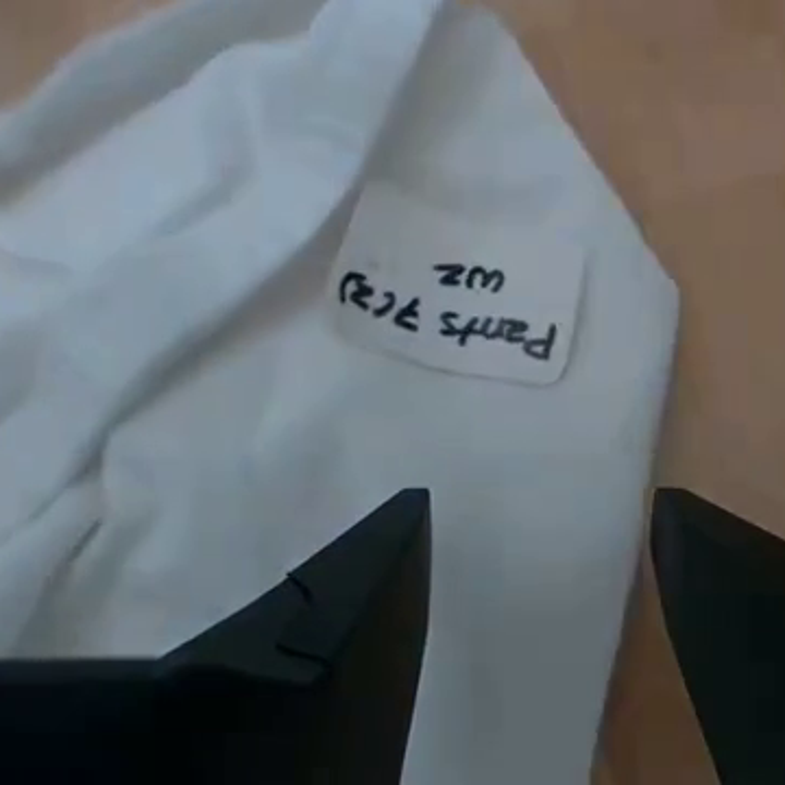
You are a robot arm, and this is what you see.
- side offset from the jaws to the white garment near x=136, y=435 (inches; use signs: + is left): +3.2
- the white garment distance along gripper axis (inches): 1.4
